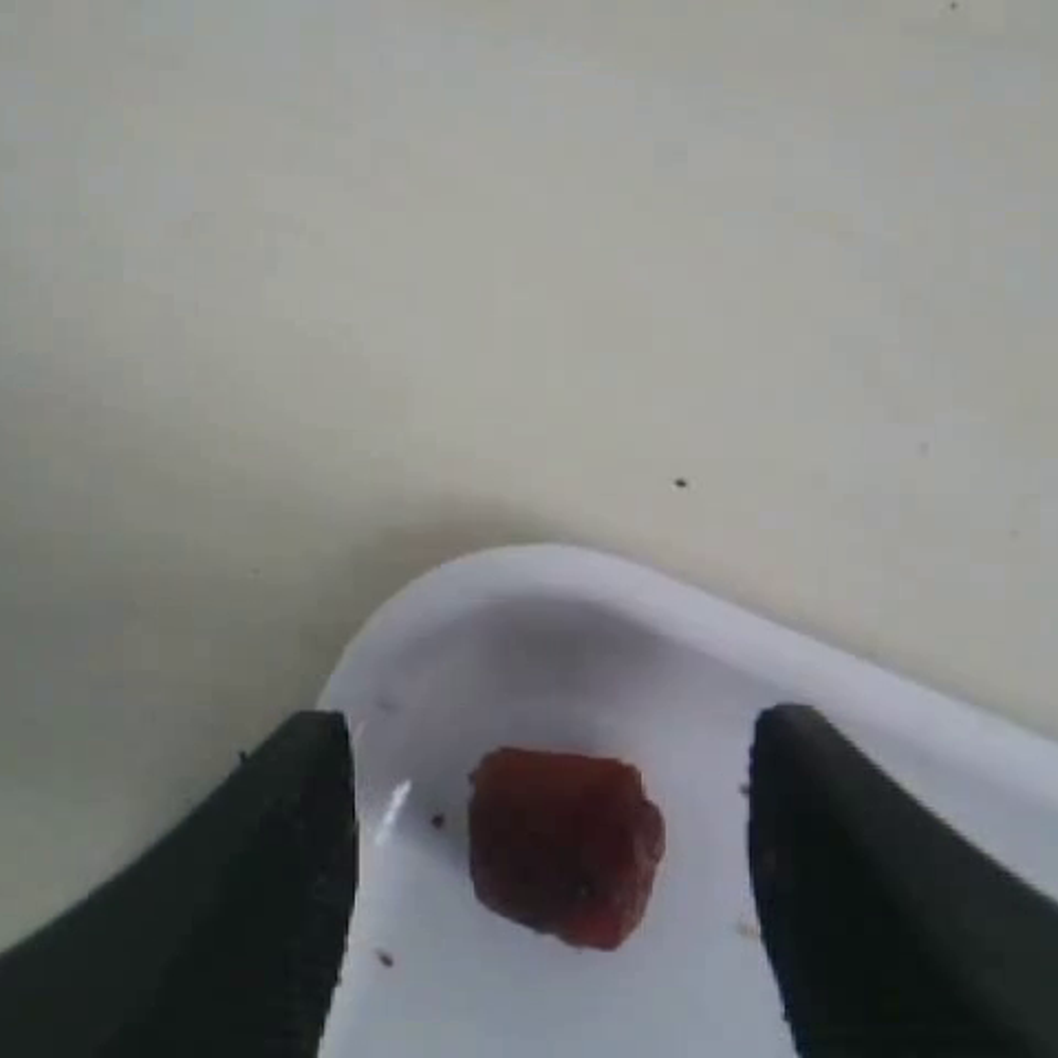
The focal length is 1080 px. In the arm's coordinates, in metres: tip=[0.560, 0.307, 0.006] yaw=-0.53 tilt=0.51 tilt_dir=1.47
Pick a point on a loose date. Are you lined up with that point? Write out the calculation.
Loose date: pixel (565, 847)
Going straight down, the gripper lands at: (573, 776)
Gap right in the picture ≈ -0.001 m
Gap up in the picture ≈ -0.009 m
Picture right, in the arm's axes = (cos(yaw), sin(yaw)) = (cos(-0.53), sin(-0.53)) = (0.863, -0.506)
Picture up, in the arm's axes = (-sin(yaw), cos(yaw)) = (0.506, 0.863)
Move = gap right × picture right + gap up × picture up = -0.001 × (0.863, -0.506) + (-0.009) × (0.506, 0.863) = (-0.005, -0.007) m
New position = tip + move = (0.560, 0.307) + (-0.005, -0.007) = (0.555, 0.300) m
Distance to move = √((-0.005)² + (-0.007)²) = 0.009 m
Lined up (within 0.02 m)? 0.009 < 0.02, so yes
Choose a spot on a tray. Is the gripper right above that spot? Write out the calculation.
Tray: pixel (505, 594)
Going straight down, the gripper lands at: (573, 776)
Gap right in the picture ≈ -0.013 m
Gap up in the picture ≈ 0.022 m
Picture right, in the arm's axes = (cos(yaw), sin(yaw)) = (cos(-0.53), sin(-0.53)) = (0.863, -0.506)
Picture up, in the arm's axes = (-sin(yaw), cos(yaw)) = (0.506, 0.863)
Move = gap right × picture right + gap up × picture up = -0.013 × (0.863, -0.506) + 0.022 × (0.506, 0.863) = (0.000, 0.026) m
New position = tip + move = (0.560, 0.307) + (0.000, 0.026) = (0.560, 0.333) m
Distance to move = √(0.000² + 0.026²) = 0.026 m
Lined up (within 0.02 m)? 0.026 ≥ 0.02, so no
